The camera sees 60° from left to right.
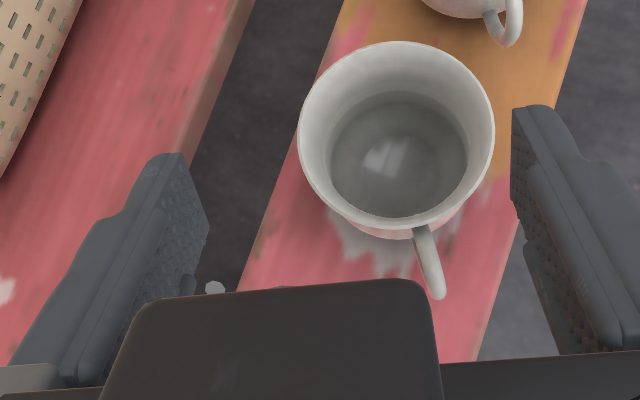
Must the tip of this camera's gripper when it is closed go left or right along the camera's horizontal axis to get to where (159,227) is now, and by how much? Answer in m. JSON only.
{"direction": "left", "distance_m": 0.046}

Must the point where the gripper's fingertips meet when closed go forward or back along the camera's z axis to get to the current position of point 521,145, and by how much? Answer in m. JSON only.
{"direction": "back", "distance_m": 0.024}

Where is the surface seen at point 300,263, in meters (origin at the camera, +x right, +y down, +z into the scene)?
(-0.009, 0.030, 0.258)

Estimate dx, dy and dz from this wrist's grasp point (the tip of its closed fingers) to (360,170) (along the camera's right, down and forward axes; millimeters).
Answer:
(11, -6, 99)

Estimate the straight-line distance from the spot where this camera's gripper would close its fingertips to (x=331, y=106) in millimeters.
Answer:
63

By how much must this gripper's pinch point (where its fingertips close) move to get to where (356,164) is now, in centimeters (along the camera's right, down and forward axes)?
(0.9, -0.8, 9.8)

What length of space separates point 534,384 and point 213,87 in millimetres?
256

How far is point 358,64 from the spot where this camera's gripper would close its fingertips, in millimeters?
65

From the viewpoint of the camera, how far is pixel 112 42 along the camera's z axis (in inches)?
11.74

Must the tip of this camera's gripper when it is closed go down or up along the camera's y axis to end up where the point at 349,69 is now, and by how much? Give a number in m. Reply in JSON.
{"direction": "up", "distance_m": 0.041}

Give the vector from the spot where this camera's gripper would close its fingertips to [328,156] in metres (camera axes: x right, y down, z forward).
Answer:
(-0.004, -0.011, 0.084)

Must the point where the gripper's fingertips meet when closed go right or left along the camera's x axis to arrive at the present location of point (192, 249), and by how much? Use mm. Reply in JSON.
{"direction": "left", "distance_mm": 43}

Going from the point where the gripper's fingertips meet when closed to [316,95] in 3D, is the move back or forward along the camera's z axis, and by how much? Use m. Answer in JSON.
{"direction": "forward", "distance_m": 0.045}

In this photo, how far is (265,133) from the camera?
2.558 feet

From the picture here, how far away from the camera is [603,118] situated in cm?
70.7

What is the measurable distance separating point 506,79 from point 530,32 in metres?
0.026

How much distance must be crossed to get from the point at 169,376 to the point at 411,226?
0.471 ft

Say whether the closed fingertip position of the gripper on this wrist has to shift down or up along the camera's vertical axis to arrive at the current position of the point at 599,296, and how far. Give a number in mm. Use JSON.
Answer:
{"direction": "down", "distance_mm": 24}

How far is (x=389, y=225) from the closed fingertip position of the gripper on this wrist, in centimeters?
3.7

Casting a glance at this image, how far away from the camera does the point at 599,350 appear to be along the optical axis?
0.313 feet
